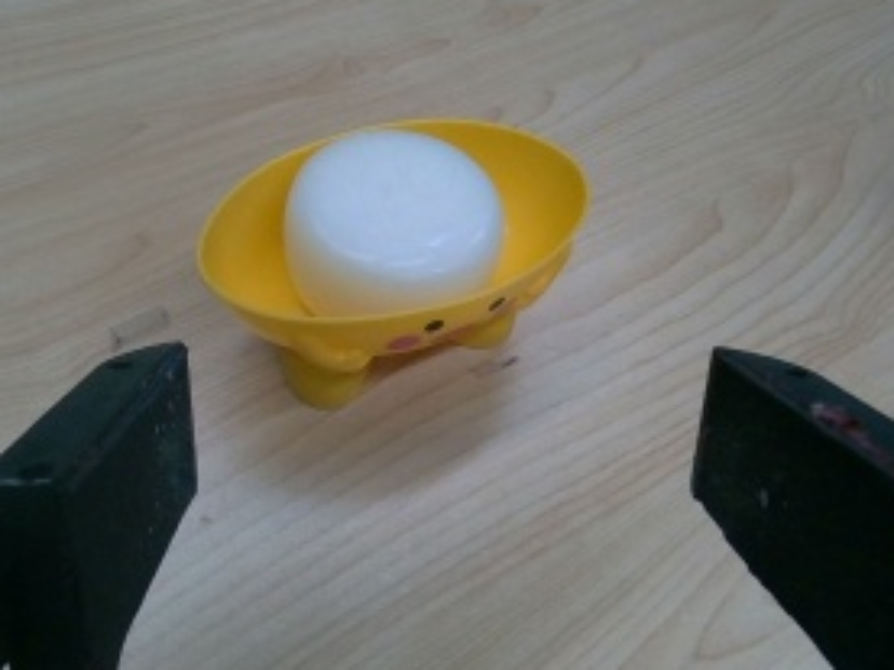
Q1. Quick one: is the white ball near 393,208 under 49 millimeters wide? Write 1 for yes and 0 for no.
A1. 0

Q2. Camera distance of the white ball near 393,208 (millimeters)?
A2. Looks like 196 millimeters.

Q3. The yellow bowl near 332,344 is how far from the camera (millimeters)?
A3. Around 197 millimeters.

